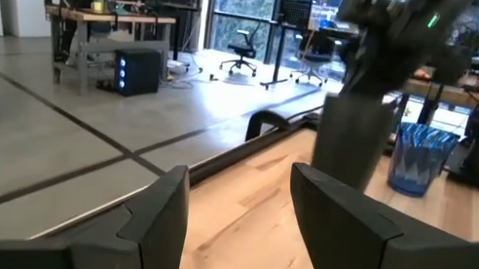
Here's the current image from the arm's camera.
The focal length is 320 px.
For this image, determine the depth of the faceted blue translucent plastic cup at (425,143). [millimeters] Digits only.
540

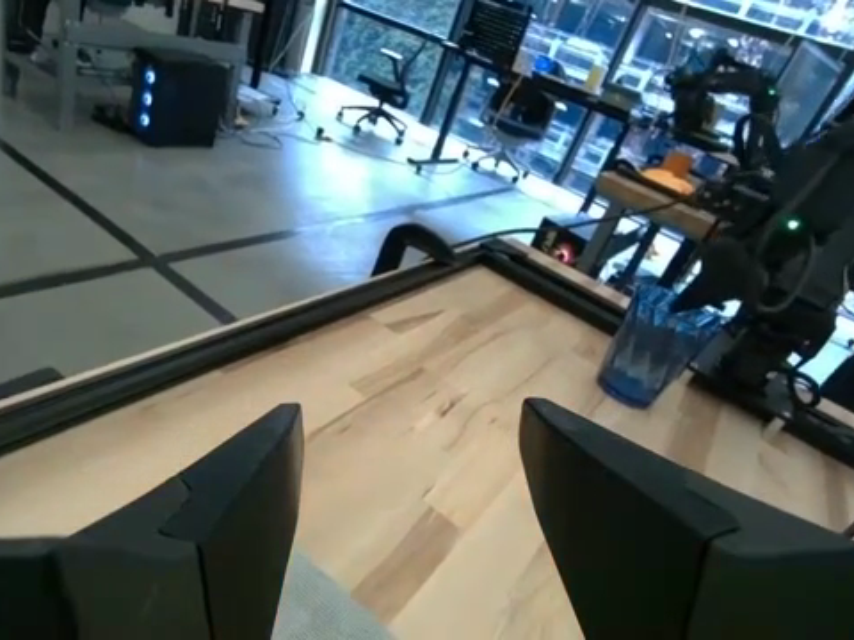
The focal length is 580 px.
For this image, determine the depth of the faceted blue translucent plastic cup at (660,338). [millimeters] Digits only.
597

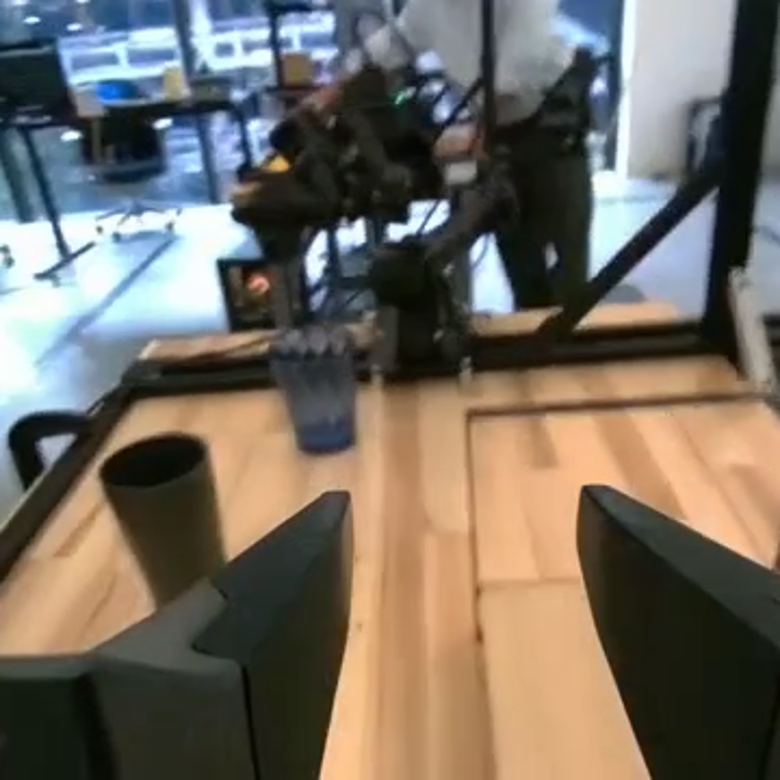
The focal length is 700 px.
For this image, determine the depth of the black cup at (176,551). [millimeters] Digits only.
484

